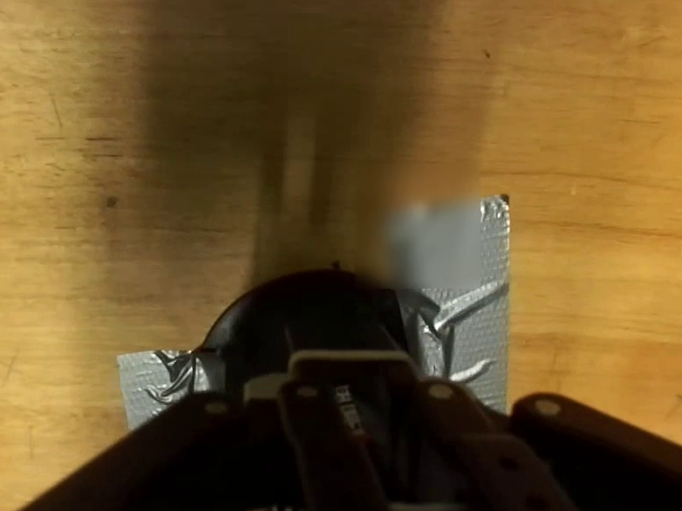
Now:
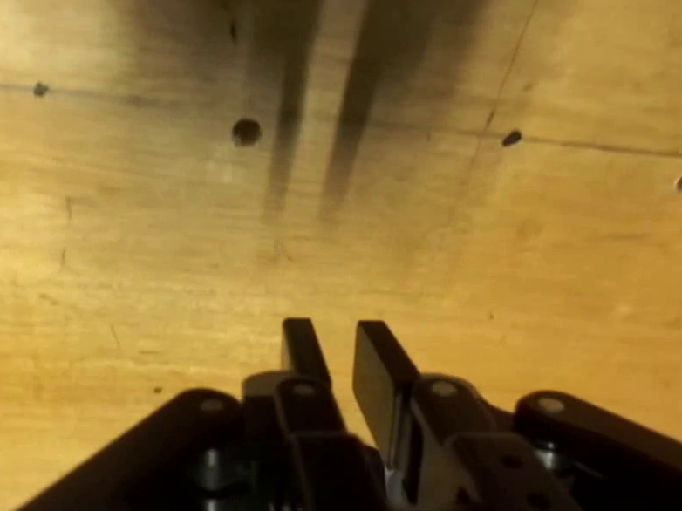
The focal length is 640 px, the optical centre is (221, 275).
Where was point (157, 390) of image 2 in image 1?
[111, 202]
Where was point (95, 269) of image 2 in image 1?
[30, 8]
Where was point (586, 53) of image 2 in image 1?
out of view
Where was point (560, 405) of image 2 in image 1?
on the gripper
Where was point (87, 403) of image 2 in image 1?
[28, 232]
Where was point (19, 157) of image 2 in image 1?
out of view
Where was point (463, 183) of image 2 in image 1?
out of view
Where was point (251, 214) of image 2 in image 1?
out of view
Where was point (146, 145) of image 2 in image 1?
out of view
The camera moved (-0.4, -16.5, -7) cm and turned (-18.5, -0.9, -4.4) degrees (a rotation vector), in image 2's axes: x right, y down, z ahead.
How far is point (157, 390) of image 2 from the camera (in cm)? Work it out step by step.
In image 1: (111, 202)
Lens distortion: small
Without the rotation = (111, 202) rotated by (18.5, 0.9, 4.4) degrees = (126, -32)
Shift in y = -32 - 390 = -422 px
Pixels from centre = -32 - 275 = -307 px
Depth = (focal length * move down - pixels from centre * move ahead) / shift = (640 * (-16.5) - (-307) * (-7)) / (-422) = (-10560 - 2149) / (-422) = -12709 / (-422) = 30.1 cm
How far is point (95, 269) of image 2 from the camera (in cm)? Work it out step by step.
In image 1: (30, 8)
Lens distortion: small
Without the rotation = (30, 8) rotated by (18.5, 0.9, 4.4) degrees = (33, -300)
Shift in y = -300 - 269 = -569 px
Pixels from centre = -300 - 275 = -575 px
Depth = (focal length * move down - pixels from centre * move ahead) / shift = (640 * (-16.5) - (-575) * (-7)) / (-569) = (-10560 - 4025) / (-569) = -14585 / (-569) = 25.6 cm
